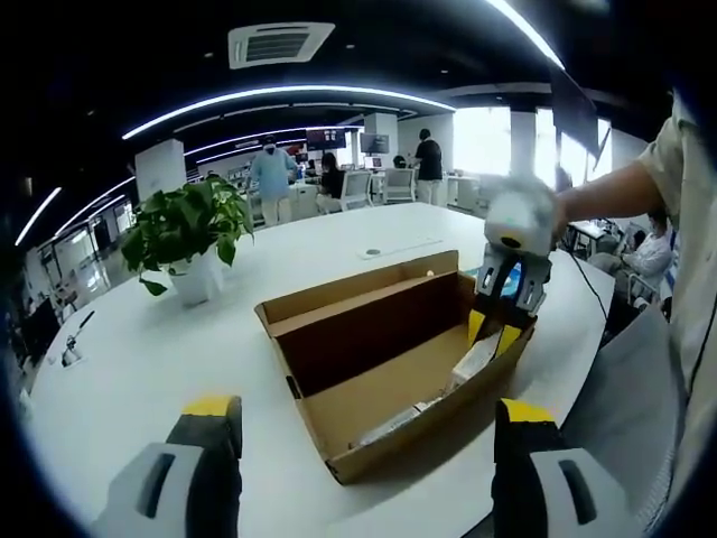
Depth estimate for the spot at pixel [461, 135], please. Answer in meters. Digits only.
4.199
What depth would a depth sensor at the camera report for the spot at pixel [462, 231]? Answer in meters. Digits only.
0.838
Depth to the spot at pixel [319, 450], please. Answer in meters. Digits only.
0.140
Depth ordering question: the spot at pixel [480, 351] in front of the spot at pixel [251, 109] relative to the camera? Return a boolean.
true
Depth of the spot at pixel [469, 332] from the viewer? Answer in meters. Digits only.
0.266
depth from camera for the spot at pixel [270, 161]
Answer in meters. Digits only.
2.233
